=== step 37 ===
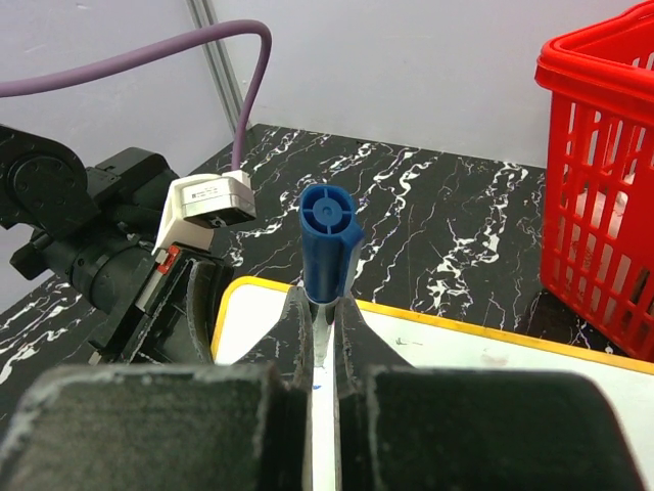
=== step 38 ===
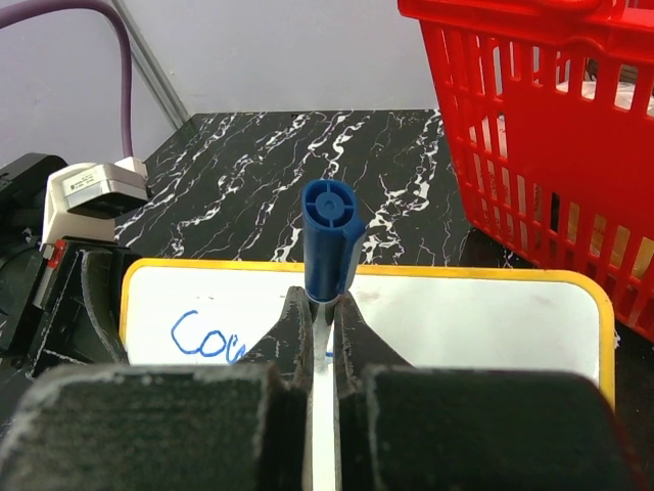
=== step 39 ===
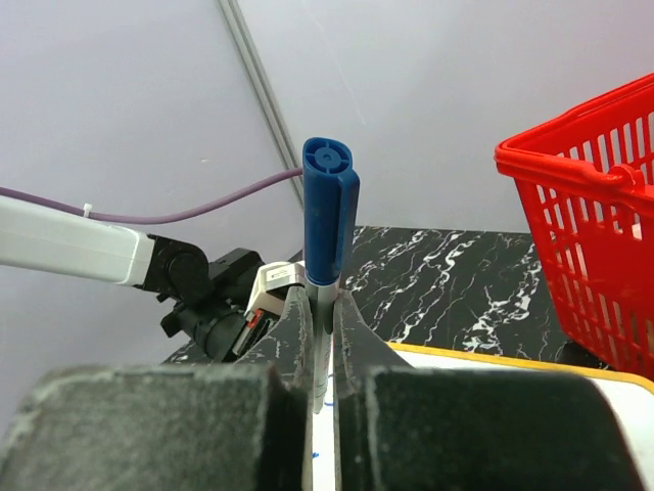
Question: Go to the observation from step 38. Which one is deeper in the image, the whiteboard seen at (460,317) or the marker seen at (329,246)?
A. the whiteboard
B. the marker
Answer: A

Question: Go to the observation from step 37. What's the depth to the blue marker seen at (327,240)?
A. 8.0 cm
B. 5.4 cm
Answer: A

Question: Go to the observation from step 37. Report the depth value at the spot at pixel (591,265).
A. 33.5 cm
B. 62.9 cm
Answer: A

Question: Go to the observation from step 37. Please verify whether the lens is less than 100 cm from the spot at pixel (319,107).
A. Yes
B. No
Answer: A

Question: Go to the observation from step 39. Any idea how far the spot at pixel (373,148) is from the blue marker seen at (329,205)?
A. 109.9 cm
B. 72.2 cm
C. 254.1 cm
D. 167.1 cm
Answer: B

